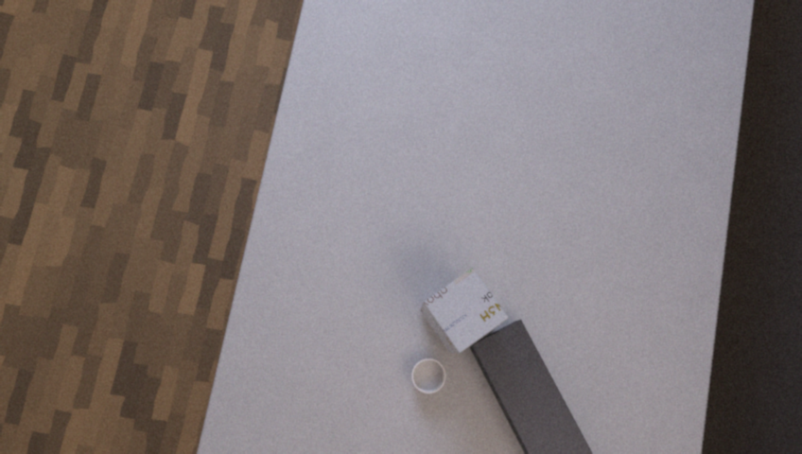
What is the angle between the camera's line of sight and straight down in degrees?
10
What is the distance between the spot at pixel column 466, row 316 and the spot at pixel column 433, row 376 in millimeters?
159
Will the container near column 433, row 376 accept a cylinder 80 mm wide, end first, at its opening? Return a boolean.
False
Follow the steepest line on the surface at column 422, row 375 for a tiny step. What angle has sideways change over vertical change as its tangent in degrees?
90
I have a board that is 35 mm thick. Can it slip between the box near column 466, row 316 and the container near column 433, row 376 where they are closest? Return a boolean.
False
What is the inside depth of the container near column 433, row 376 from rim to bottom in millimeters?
26
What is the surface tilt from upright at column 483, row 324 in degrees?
90
